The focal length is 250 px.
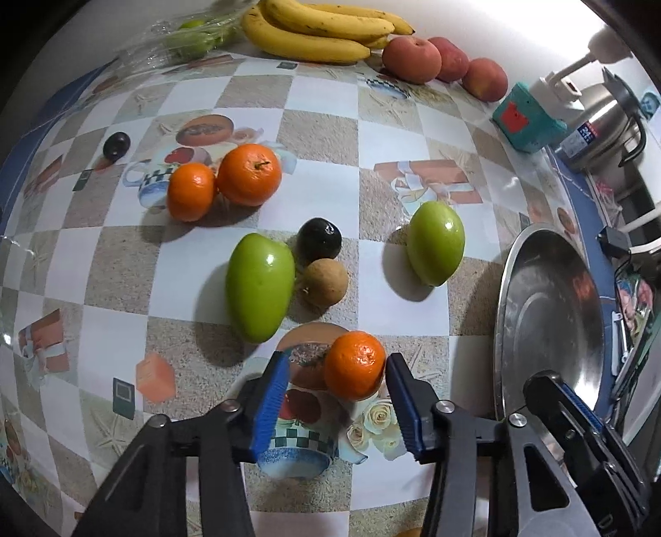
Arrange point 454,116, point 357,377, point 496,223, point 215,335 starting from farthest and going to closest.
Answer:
point 454,116 > point 496,223 > point 215,335 > point 357,377

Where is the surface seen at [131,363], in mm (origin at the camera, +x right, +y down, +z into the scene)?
(-128, 46, 117)

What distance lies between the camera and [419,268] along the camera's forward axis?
5.91 inches

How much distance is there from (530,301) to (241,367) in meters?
0.25

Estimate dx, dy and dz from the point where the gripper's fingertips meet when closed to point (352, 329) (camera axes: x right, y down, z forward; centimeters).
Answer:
(1.1, -1.2, 2.0)

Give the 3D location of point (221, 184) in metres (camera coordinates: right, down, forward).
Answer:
(-0.066, -0.062, 0.128)

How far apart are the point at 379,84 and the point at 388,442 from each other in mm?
333

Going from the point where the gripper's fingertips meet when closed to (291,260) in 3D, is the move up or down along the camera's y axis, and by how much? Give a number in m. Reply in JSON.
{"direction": "up", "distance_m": 0.050}

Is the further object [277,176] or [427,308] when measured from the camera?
[427,308]

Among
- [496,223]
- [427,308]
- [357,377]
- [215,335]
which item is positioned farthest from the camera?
[496,223]

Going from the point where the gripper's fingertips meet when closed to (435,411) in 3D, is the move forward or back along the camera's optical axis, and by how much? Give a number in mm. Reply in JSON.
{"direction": "back", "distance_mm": 58}

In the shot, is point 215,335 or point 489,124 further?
point 489,124

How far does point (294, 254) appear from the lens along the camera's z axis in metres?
0.15

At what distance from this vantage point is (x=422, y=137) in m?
0.20

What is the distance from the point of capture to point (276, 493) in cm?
11.7

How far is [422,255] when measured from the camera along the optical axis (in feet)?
0.47

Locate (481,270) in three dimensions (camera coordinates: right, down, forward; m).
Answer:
(0.118, -0.016, 0.179)

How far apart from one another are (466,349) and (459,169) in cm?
16.3

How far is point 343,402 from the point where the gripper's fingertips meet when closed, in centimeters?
3.3

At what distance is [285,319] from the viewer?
14.4 cm

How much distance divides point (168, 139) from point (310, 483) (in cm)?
28.2

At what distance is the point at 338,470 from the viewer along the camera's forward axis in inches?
5.06

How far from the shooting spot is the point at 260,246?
0.383 ft

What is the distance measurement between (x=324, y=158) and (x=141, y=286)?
159 millimetres

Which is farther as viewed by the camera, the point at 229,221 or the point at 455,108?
the point at 455,108

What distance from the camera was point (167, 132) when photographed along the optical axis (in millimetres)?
155
